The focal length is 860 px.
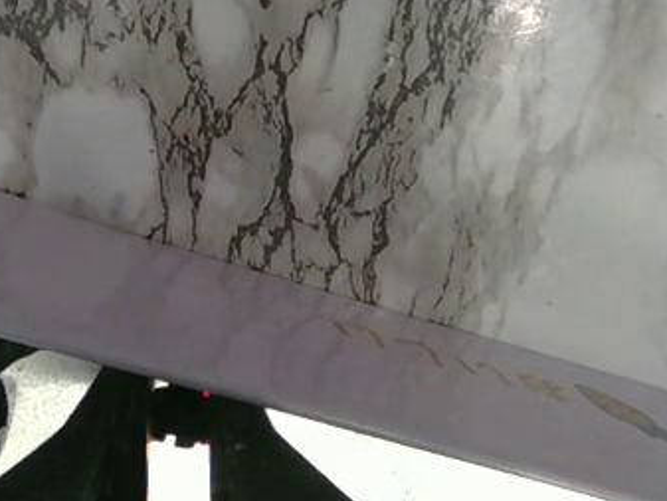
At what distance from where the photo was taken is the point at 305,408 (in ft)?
0.368

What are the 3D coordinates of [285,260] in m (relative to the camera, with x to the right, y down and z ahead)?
(-0.009, 0.002, 0.151)

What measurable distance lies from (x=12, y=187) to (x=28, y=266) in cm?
2.6

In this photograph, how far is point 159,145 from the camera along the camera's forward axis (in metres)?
0.141

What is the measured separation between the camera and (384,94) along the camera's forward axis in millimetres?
144

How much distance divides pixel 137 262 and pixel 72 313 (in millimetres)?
24

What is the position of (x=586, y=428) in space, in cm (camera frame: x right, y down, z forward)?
(3.8, 2.7, 13.7)

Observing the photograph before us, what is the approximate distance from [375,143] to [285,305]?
3.1 cm

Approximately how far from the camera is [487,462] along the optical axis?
119 millimetres

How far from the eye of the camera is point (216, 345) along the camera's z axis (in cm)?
11.9

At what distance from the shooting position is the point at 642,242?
15.9 centimetres

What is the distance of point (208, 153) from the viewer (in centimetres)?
14.3

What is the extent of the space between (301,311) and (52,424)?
54 millimetres

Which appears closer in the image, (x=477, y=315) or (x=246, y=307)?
(x=246, y=307)

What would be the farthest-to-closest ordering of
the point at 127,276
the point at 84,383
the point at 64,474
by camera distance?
the point at 84,383, the point at 127,276, the point at 64,474

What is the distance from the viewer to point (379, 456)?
0.539 ft

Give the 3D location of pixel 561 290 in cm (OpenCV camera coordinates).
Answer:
(4.0, 0.7, 16.0)

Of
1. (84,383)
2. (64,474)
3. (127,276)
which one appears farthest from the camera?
(84,383)

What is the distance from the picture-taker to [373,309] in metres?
0.153

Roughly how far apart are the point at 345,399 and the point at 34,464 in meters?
0.042

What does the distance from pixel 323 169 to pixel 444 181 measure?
0.068ft

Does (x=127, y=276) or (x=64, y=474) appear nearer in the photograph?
(x=64, y=474)

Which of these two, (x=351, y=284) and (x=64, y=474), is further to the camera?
(x=351, y=284)
